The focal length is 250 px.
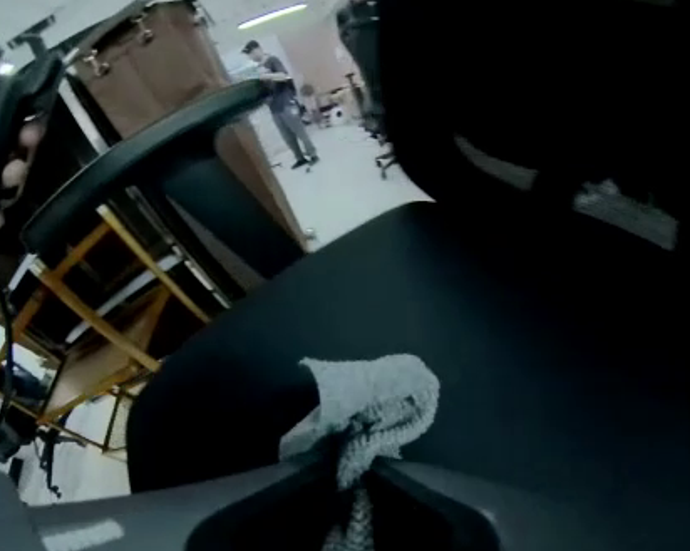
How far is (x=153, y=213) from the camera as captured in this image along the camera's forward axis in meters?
0.581

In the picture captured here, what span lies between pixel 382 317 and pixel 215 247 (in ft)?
2.110

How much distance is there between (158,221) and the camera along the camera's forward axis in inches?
23.50

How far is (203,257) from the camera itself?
0.687 m

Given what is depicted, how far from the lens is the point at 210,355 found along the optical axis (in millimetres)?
209

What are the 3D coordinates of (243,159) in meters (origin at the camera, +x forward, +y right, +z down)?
(0.609, -0.250, -0.295)

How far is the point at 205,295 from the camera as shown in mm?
748

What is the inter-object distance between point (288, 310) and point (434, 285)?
12.9 cm

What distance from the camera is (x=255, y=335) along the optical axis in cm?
21.2

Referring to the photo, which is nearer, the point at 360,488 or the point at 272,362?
the point at 360,488

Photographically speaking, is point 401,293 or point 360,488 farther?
point 401,293

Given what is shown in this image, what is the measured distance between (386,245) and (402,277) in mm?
52

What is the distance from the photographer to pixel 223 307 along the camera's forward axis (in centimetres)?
78.9

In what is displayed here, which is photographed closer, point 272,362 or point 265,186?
point 272,362

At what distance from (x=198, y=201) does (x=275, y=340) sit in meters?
0.154

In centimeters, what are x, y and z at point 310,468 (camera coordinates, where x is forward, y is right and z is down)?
(7.3, -1.3, 6.7)

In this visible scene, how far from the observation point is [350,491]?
7.8cm

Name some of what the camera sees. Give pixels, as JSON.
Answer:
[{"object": "grey cloth", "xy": [370, 394]}]
